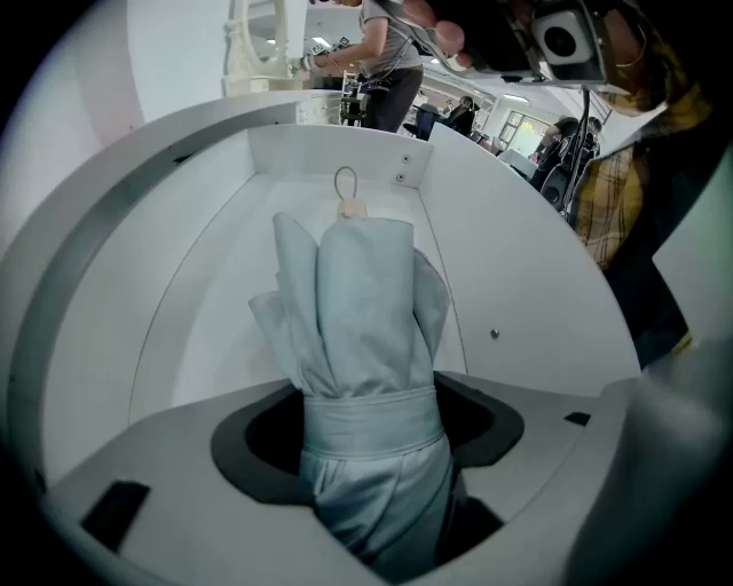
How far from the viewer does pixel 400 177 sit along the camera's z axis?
0.256m

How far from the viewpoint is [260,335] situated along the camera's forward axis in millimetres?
117

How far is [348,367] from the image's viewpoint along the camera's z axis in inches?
2.96

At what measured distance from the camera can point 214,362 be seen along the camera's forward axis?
0.328ft

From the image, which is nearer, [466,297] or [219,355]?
[219,355]

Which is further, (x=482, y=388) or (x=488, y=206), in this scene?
(x=488, y=206)

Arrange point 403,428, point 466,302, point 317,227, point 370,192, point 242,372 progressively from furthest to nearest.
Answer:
point 370,192, point 317,227, point 466,302, point 242,372, point 403,428

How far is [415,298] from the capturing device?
0.296 feet

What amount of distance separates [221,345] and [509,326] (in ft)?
0.672

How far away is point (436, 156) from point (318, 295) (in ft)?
0.846

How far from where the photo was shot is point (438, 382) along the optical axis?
8.9 cm

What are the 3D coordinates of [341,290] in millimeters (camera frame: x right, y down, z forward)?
(-12, -1, 80)

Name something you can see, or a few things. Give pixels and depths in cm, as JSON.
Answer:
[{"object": "open drawer", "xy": [520, 276], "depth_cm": 8.7}, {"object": "folded umbrella", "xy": [361, 308], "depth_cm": 8.0}]

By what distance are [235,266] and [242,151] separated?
0.200m

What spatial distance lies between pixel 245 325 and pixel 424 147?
32.2cm

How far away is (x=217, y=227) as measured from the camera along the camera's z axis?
16.5 cm

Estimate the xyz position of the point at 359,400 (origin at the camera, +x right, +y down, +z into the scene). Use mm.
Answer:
(-4, 50, 72)

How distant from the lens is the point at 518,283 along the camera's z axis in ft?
0.291
